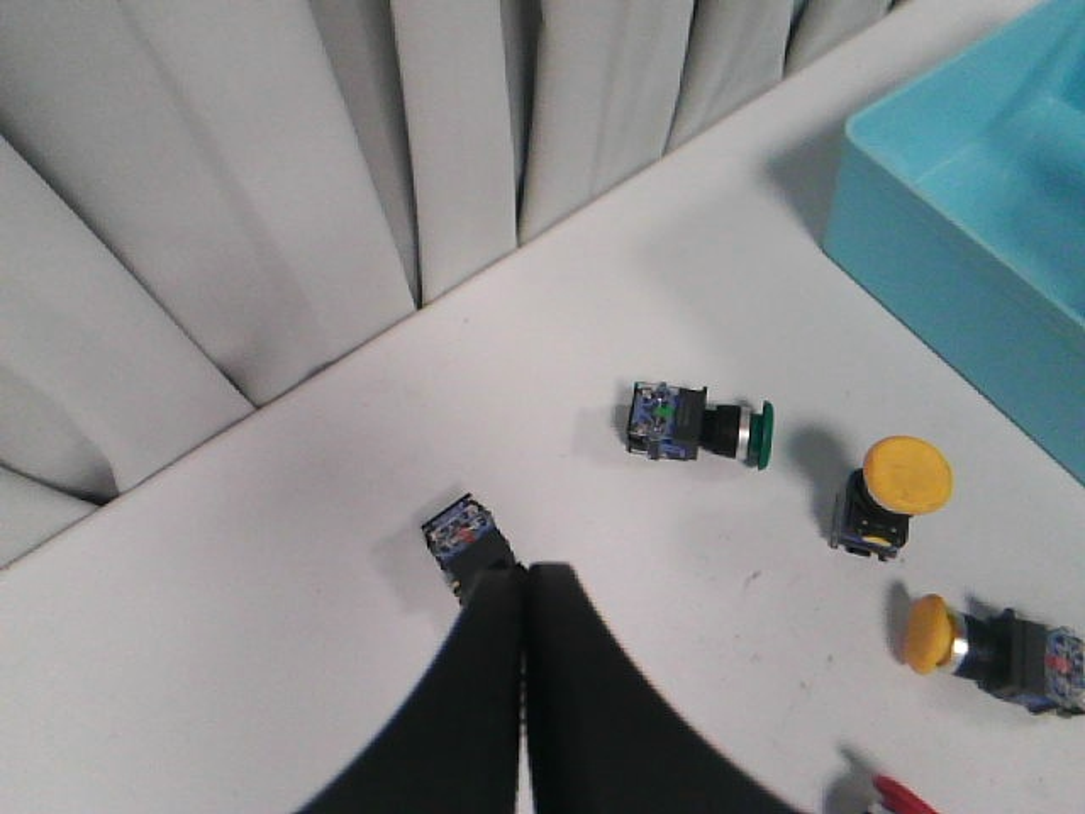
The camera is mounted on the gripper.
The real width of the yellow button near 906,470 is roughly 1.5 inches.
From the lens, the yellow button near 906,470 is about 15.0 inches away.
